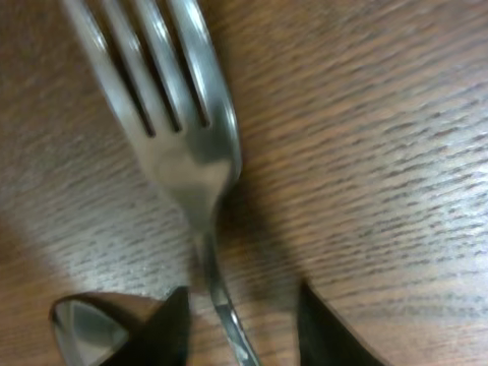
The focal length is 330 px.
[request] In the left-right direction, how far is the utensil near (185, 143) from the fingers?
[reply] Left: 1.2 centimetres.
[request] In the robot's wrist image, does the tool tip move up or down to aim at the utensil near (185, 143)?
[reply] Up.
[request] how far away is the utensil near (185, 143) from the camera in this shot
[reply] Around 7.5 centimetres.
